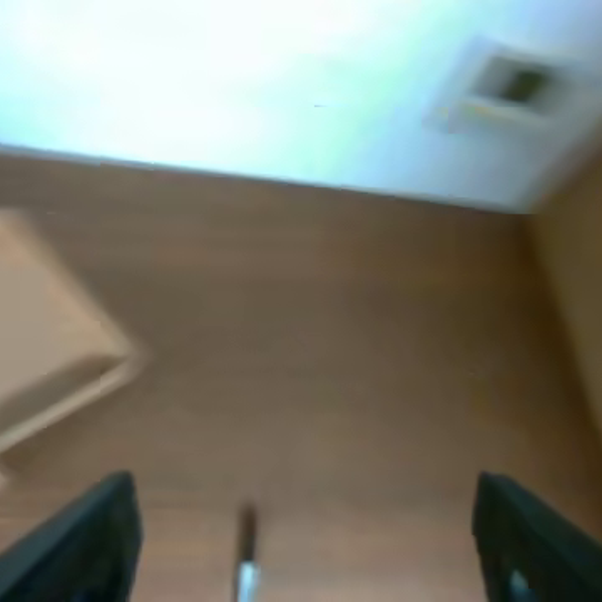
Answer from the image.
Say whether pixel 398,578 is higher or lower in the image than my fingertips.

Lower

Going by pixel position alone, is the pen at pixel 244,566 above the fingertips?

No

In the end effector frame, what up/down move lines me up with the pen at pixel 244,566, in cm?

Down: 35.1 centimetres

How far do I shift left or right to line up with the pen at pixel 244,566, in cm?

Left: 6.0 centimetres

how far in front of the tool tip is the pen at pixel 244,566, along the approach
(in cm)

27.2 centimetres

